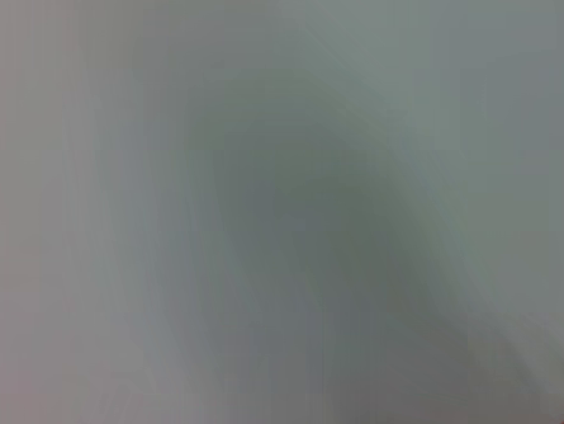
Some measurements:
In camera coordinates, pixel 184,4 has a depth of 36.9 cm.
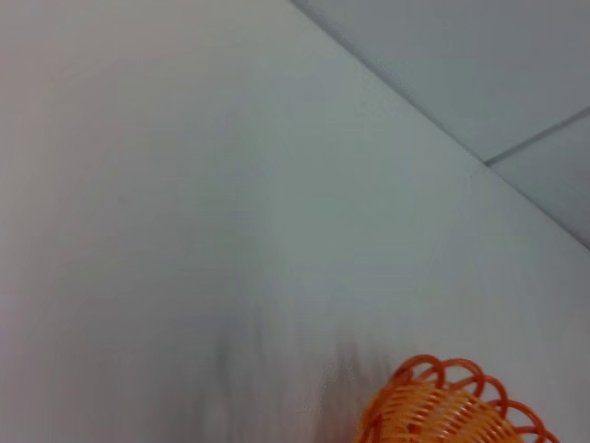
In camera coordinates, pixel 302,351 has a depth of 27.3 cm.
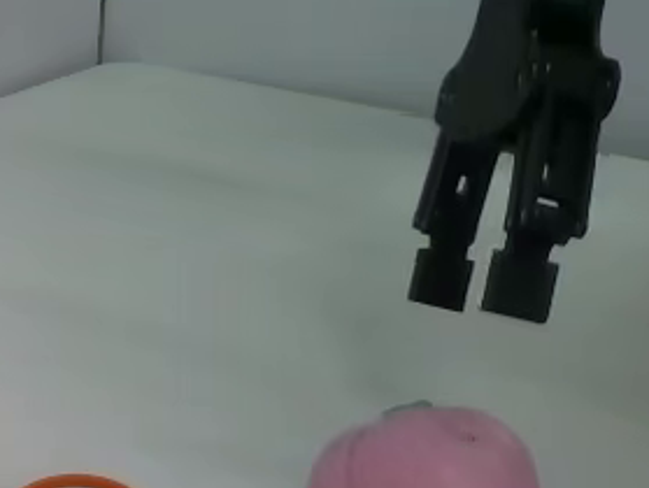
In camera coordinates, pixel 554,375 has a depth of 57.4 cm.
